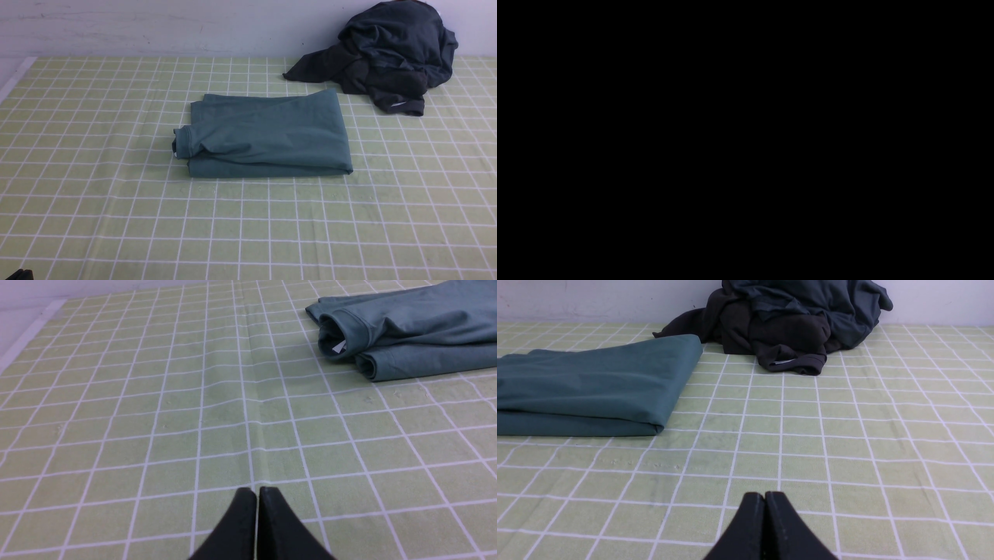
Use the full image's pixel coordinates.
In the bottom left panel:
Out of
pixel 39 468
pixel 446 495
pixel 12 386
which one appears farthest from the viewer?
pixel 12 386

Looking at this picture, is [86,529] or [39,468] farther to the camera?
[39,468]

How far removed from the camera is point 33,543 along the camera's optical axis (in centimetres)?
26.3

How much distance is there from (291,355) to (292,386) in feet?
0.24

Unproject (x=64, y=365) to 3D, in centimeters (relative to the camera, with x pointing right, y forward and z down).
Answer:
(-25.2, 47.9, -8.0)

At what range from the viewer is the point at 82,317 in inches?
23.91

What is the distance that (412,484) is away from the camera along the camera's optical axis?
275 millimetres

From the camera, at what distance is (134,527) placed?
26.7cm

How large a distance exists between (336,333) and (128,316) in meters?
0.36

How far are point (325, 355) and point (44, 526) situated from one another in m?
0.33

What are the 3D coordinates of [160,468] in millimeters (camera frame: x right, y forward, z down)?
(-80, 312, 39)

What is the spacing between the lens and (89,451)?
337 millimetres

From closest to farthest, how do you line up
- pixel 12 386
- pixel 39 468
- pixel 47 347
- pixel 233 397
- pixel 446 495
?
pixel 446 495 → pixel 39 468 → pixel 233 397 → pixel 12 386 → pixel 47 347

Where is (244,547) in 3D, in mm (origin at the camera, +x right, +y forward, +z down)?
(-1, 79, 28)

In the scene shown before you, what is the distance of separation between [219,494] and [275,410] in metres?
0.12

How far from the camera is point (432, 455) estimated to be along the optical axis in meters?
0.30

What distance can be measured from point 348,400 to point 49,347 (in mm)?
442

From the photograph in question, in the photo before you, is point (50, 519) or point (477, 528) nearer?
point (477, 528)

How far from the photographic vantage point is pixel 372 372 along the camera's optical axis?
15.31 inches

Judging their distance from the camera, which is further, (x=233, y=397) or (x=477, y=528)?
(x=233, y=397)

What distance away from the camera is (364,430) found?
328 millimetres

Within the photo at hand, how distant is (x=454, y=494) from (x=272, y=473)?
0.455 ft

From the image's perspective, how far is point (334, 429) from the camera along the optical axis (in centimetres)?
33.2
